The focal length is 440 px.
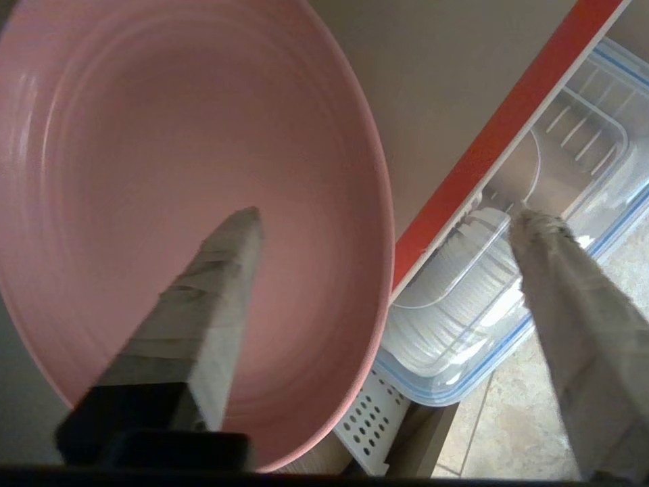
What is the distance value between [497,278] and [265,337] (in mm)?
225

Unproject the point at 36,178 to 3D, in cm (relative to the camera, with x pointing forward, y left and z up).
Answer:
(21.4, 13.6, 3.0)

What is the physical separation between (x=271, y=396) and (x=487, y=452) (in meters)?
0.629

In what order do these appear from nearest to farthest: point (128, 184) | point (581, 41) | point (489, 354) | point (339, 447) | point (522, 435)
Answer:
point (581, 41) → point (128, 184) → point (489, 354) → point (339, 447) → point (522, 435)

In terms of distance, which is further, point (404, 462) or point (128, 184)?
point (404, 462)

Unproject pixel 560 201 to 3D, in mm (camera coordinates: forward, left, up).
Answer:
(303, -171, 30)

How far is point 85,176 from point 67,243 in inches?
1.37

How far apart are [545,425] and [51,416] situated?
612mm

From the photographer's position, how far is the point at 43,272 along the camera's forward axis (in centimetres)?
21.8

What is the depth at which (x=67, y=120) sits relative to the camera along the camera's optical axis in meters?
0.204

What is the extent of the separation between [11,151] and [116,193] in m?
0.052

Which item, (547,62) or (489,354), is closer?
(547,62)

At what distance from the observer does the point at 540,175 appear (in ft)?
1.041

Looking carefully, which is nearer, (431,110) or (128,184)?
(431,110)

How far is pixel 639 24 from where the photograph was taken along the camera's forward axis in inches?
10.60

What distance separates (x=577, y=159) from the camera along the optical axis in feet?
0.970

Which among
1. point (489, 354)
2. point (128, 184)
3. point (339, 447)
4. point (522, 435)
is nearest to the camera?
point (128, 184)

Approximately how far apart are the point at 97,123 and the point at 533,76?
0.180 m

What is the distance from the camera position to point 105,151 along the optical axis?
20.4 cm

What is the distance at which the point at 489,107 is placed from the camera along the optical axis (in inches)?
4.92

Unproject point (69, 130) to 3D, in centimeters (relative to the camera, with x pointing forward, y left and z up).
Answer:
(20.6, 11.6, 5.2)

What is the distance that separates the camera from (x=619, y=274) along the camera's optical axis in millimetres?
541

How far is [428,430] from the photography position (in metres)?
0.493
